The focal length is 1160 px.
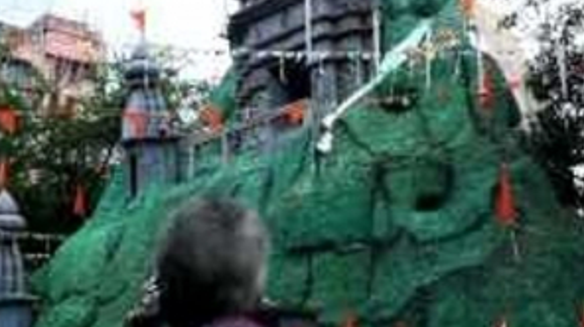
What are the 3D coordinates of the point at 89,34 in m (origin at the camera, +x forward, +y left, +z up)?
(31.85, 5.49, 3.52)

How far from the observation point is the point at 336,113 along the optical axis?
65.9 feet

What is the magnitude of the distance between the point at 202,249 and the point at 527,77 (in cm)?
1643

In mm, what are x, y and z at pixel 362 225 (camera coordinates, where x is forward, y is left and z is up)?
(18210, -1100, -972)

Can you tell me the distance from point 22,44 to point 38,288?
963 cm

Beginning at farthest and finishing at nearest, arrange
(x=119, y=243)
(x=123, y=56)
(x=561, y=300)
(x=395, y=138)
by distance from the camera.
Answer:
(x=123, y=56), (x=119, y=243), (x=395, y=138), (x=561, y=300)

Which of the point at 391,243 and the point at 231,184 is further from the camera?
the point at 231,184

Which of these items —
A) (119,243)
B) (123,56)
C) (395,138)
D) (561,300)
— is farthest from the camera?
(123,56)

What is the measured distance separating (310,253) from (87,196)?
1401cm

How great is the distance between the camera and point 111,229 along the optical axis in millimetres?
25142

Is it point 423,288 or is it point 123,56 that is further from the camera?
point 123,56

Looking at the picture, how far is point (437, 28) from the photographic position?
2099cm

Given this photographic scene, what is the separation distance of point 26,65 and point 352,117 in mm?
16191

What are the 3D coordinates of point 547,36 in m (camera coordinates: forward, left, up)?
(17.44, -3.88, 1.93)

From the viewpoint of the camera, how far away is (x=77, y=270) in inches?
979

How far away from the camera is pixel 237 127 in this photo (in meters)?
24.0

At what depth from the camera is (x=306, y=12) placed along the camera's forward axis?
981 inches

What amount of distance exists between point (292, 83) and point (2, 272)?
7638mm

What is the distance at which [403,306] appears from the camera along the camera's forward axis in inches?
642

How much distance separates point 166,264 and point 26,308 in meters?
23.9

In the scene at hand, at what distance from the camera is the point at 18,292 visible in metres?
25.9

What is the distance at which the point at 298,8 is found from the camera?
26.0 m

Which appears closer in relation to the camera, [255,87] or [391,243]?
[391,243]
